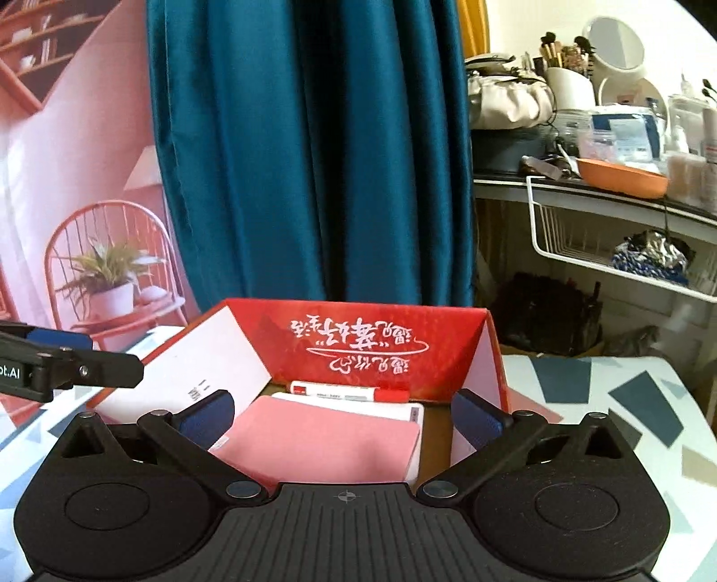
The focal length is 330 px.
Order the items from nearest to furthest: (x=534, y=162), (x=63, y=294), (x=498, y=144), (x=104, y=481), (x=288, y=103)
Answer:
(x=104, y=481) < (x=288, y=103) < (x=534, y=162) < (x=498, y=144) < (x=63, y=294)

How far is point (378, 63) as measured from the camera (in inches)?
13.02

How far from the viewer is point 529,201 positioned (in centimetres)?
40.3

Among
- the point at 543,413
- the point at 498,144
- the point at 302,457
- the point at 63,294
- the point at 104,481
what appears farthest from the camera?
the point at 63,294

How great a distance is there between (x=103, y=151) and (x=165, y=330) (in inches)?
21.60

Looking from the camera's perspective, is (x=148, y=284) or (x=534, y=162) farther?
(x=148, y=284)

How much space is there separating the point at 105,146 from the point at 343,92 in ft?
2.38

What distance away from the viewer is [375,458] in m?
0.26

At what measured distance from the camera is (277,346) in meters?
0.39

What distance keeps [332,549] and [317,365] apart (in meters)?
0.34

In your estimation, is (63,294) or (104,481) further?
(63,294)

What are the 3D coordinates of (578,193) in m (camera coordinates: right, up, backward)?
(0.336, 0.171, -0.369)

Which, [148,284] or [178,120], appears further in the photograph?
[148,284]

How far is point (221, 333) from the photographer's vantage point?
36.9cm

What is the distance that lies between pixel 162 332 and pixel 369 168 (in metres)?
0.52

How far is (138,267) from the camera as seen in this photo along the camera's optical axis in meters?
0.82

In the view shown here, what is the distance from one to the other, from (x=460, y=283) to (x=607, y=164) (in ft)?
0.98

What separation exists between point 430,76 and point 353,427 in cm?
44.5

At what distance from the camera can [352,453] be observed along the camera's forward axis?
0.27 m

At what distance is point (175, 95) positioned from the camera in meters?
0.36

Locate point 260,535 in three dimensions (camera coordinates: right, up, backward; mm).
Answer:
(-13, -35, -43)

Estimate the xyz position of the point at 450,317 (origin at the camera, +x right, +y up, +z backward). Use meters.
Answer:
(0.104, -0.004, -0.313)

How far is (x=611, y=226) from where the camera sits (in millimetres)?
419
